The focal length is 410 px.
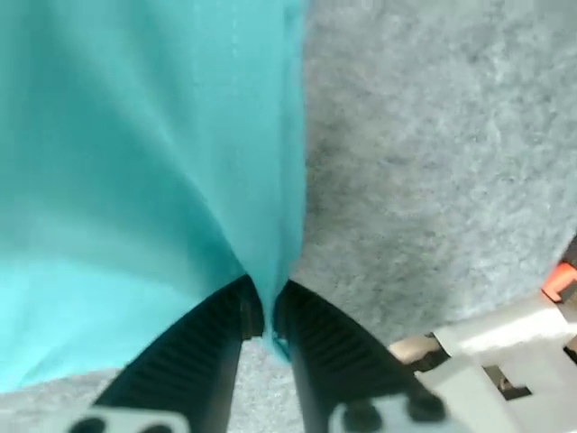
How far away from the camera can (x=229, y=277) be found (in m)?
0.138

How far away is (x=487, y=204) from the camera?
0.513 ft

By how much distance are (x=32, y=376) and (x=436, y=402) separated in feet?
0.439

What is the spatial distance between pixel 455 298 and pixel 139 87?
0.517 ft

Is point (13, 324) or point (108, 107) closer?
point (108, 107)

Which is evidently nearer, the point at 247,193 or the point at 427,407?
the point at 427,407

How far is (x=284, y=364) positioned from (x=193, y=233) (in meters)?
0.096

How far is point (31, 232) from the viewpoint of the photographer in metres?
0.111

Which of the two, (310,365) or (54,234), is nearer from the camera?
(310,365)

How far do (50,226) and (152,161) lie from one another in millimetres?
34

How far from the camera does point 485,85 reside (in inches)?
4.92

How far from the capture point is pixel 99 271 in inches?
4.86

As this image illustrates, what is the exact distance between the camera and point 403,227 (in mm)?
153

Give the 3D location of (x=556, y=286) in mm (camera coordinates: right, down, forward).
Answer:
(135, 35, 205)

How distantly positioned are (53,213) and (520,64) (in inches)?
5.57

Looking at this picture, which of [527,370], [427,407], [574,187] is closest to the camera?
[427,407]

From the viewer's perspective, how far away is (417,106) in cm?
12.3

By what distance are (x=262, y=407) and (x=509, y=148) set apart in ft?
0.539

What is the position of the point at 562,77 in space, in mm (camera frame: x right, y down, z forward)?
(89, -45, 131)

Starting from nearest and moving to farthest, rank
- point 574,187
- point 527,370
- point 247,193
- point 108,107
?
point 108,107 < point 247,193 < point 574,187 < point 527,370

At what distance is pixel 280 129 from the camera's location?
10.9cm

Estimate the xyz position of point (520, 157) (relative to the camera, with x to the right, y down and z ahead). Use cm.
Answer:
(8.4, -2.2, 14.7)

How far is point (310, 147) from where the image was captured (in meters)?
0.122
